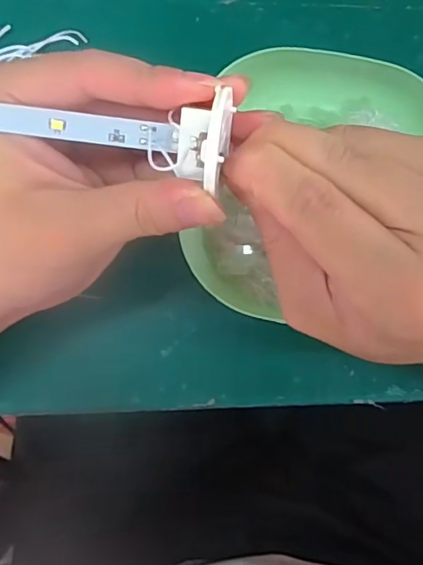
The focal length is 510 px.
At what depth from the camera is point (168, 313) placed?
0.289 metres

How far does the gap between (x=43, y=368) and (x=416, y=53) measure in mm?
270

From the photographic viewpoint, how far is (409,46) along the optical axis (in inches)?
10.74

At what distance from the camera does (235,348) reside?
286 millimetres

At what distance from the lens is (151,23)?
11.43 inches

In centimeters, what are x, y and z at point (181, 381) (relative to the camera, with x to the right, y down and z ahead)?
(-1.2, 4.9, 29.0)

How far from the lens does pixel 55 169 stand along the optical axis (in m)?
0.184

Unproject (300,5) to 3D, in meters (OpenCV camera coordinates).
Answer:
(0.053, -0.166, 0.279)

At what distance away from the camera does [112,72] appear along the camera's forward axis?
6.49 inches

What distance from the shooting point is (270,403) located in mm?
285

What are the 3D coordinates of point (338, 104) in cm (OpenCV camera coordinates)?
(7.3, -10.3, 27.4)

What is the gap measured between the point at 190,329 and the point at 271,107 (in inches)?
5.20

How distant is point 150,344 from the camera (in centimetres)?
29.0

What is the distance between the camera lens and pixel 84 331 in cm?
28.9
